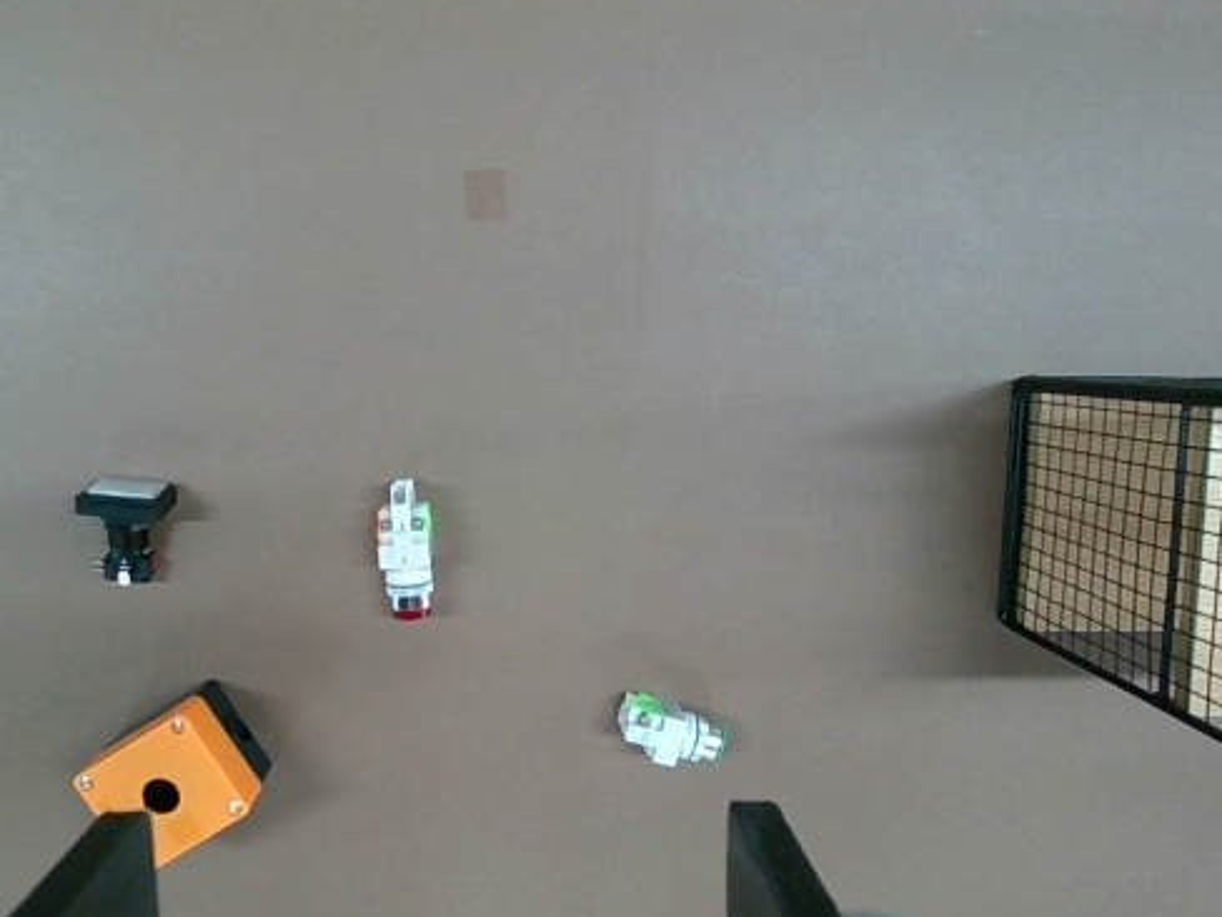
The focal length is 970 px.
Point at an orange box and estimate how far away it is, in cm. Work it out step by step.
Position in the image: (191, 765)
Edge pixels: (142, 728), (212, 834)
Apparent size = sqrt((212 - 142)^2 + (834 - 728)^2) = 127 px
True size ≈ 7.4 cm
Distance = focal length * true size / apparent size = 970 * 7.4 / 127 = 56.5 cm
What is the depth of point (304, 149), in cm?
57.1
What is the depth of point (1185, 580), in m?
0.457
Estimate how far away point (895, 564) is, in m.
0.611
